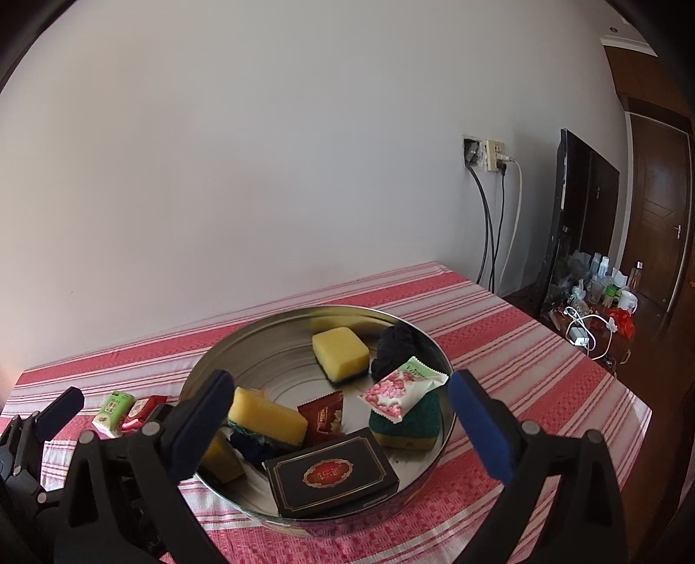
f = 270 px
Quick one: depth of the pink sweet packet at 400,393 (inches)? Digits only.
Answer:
8.8
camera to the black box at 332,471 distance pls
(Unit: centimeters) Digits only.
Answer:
16.1
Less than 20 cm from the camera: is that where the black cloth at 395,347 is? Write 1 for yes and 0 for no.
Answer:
0
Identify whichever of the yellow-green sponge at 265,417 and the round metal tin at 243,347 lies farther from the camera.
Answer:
round metal tin
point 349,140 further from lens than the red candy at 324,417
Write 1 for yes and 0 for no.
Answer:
1
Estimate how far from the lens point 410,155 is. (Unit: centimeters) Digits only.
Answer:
48.1
